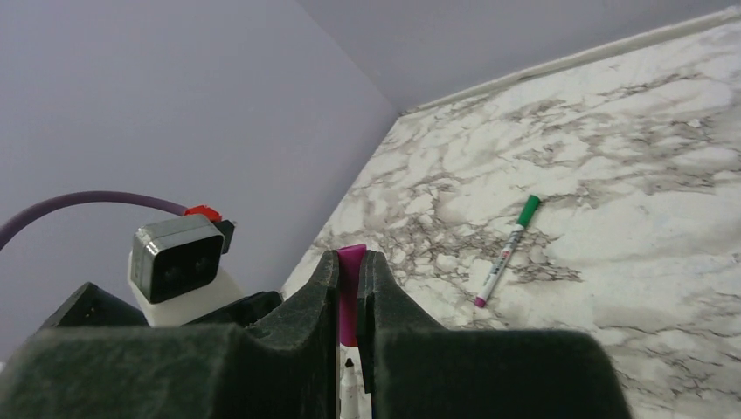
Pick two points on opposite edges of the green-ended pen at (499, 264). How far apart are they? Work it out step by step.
Real size ≈ 13.8 cm
Edge pixels: (478, 306), (536, 197)
Size in pixels = √((536 − 478)² + (306 − 197)²) = 123 px
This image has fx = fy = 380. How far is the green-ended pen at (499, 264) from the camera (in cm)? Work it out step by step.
Distance from the camera = focal length × real size ÷ size in pixels = 380 × 13.8 ÷ 123 = 42.6 cm
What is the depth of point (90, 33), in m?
0.608
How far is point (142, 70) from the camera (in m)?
0.649
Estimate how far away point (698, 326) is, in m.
0.253
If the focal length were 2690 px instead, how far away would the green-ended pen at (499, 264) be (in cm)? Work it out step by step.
Distance from the camera = focal length × real size ÷ size in pixels = 2690 × 13.8 ÷ 123 = 301.8 cm
